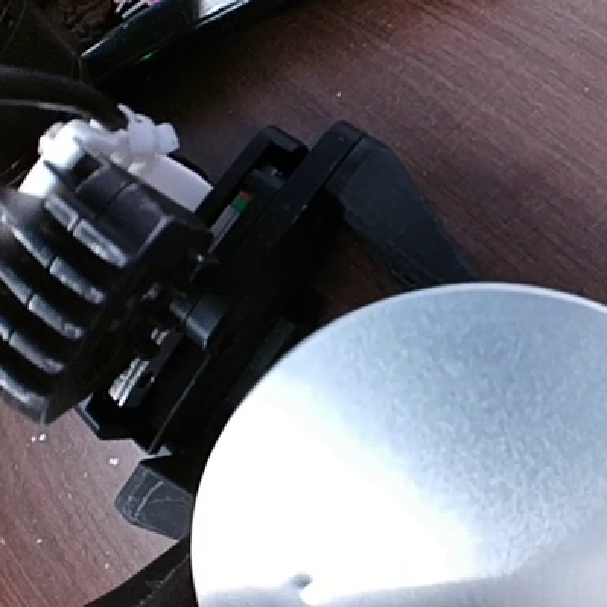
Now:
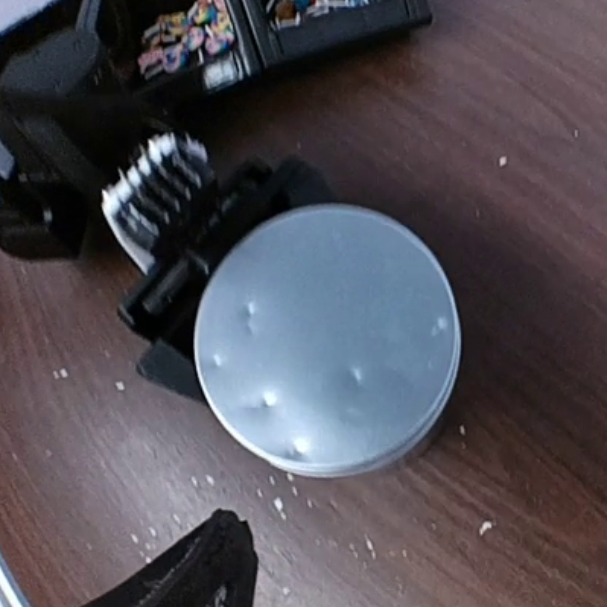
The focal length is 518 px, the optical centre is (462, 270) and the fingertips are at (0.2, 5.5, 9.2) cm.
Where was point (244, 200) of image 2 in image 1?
[260, 204]
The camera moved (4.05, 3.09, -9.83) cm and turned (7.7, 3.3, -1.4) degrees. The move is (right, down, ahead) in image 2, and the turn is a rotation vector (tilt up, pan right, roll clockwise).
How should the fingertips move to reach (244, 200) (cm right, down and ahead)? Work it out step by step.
In image 1: (260, 204)
Lens distortion: large, but it mostly cancels out here
With the camera's turn undone = (260, 204) rotated by (-7.7, -3.3, 1.4) degrees = (228, 268)
Shift in y = 268 - 200 = 68 px
Pixels from centre = 268 - 270 = -2 px
Depth = (focal length · move down - pixels from centre · move ahead) / shift = (518 · 3.09 - (-2) · (-9.83)) / 68 = (1600.62 - 19.66) / 68 = 1580.96 / 68 = 23.2 cm
Right of the camera ≈ -10.5 cm
Down from the camera ≈ -3.4 cm
From the fingertips = (right, down, depth) - fingertips = (-10.5, -3.4, 23.2) - (0.2, 5.5, 9.2) = (-10.7, -8.9, 14.0) cm
Would closing now pinch that exact spot? no
